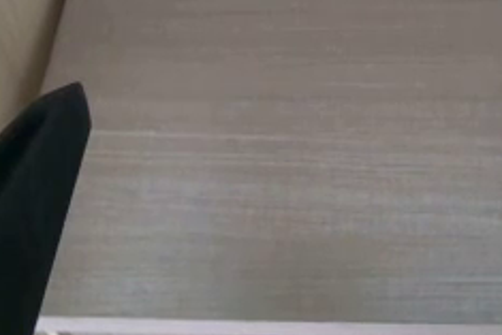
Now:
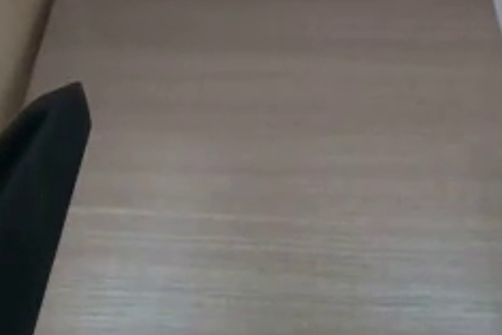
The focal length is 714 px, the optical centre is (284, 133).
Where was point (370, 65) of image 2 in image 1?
[382, 3]
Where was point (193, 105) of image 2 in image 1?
[216, 40]
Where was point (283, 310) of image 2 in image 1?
[307, 218]
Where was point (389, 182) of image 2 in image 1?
[403, 106]
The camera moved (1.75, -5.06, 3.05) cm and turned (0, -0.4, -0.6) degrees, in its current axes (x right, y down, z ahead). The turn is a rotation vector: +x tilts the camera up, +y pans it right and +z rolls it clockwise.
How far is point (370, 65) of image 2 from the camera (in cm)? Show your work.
Match in image 1: (382, 3)
Lens distortion: small
Without the rotation = (382, 3) rotated by (0, 0.4, 0.6) degrees = (388, 4)
Parallax in y = 4 − 65 = -61 px
Pixels from centre = 4 − 133 = -129 px
Depth = (focal length × move down − pixels from centre × move ahead) ÷ parallax = (714 × (-5.06) − (-129) × 3.05) ÷ (-61) = (-3612.84 − (-393.45)) ÷ (-61) = -3219.39 ÷ (-61) = 52.8 cm
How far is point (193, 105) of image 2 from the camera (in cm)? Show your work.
Match in image 1: (216, 40)
Lens distortion: small
Without the rotation = (216, 40) rotated by (0, 0.4, 0.6) degrees = (222, 39)
Parallax in y = 39 − 105 = -66 px
Pixels from centre = 39 − 133 = -94 px
Depth = (focal length × move down − pixels from centre × move ahead) ÷ parallax = (714 × (-5.06) − (-94) × 3.05) ÷ (-66) = (-3612.84 − (-286.7)) ÷ (-66) = -3326.14 ÷ (-66) = 50.4 cm
